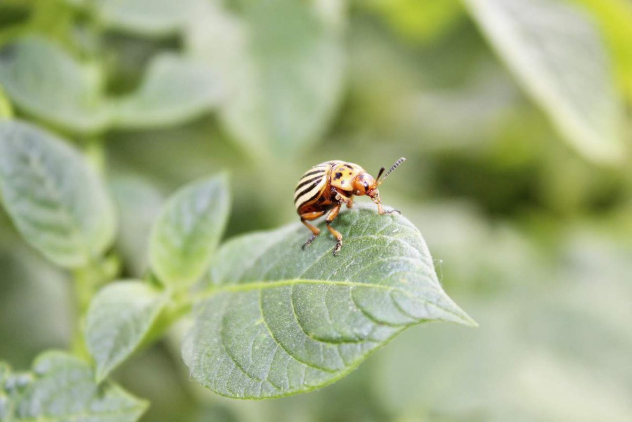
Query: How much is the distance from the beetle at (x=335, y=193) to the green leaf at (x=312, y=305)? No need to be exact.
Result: 2cm
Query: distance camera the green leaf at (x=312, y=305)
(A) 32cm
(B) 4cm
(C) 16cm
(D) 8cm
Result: (D) 8cm
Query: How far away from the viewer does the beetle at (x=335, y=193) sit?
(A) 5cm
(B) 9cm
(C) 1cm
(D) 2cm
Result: (B) 9cm
